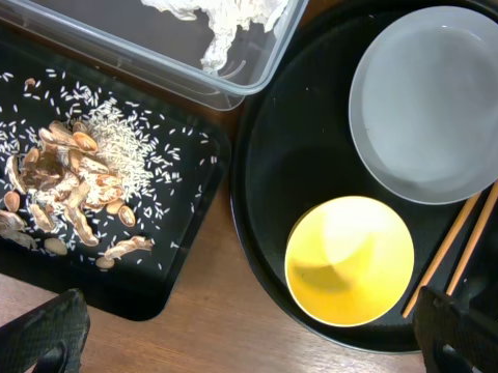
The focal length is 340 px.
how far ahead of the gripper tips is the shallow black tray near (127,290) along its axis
0.176 m.
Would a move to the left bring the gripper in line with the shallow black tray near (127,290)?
Yep.
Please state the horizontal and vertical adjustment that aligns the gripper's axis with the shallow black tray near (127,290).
Left 0.123 m, down 0.160 m.
